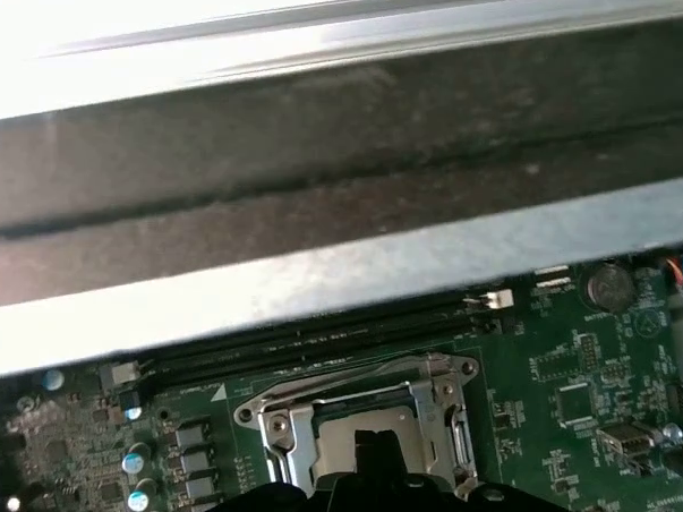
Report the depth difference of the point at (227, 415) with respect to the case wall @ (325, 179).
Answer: Roughly 14.6 centimetres
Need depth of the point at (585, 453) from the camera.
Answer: Roughly 19.2 centimetres
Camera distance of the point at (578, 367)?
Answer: Roughly 19.2 centimetres
